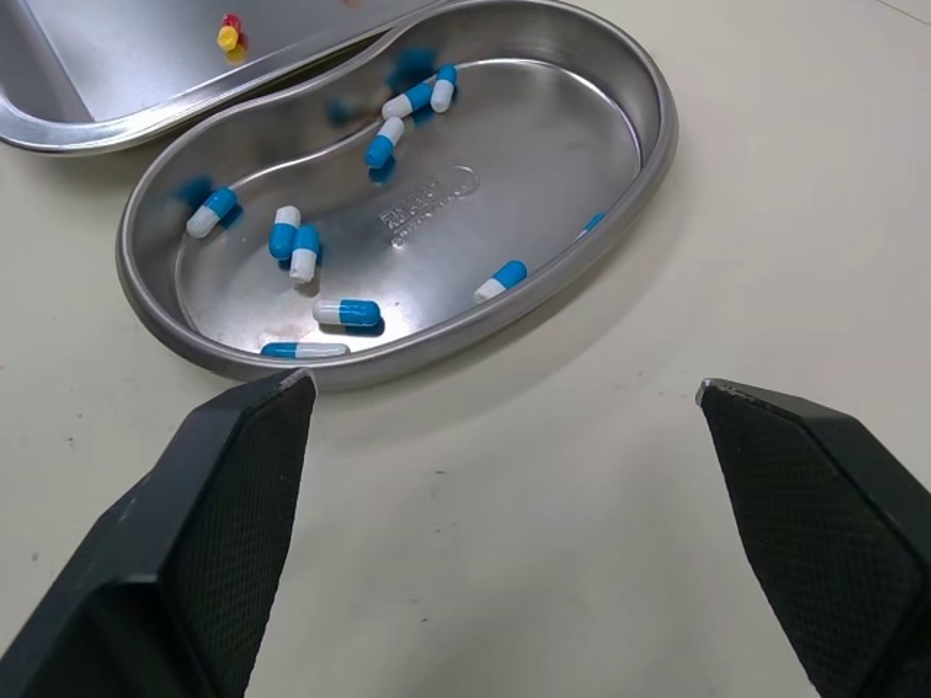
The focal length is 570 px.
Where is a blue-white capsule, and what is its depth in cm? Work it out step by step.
Position in the image: (221, 202)
Edges: (189, 233), (232, 191)
Apparent span = √((232 − 189)² + (233 − 191)²) = 60 px
Physical span ≈ 1.9 cm
Depth = focal length × physical span / apparent span = 570 × 1.9 / 60 = 18.1 cm
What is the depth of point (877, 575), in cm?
6.0
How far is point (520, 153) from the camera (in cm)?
19.6
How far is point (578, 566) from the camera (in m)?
0.13
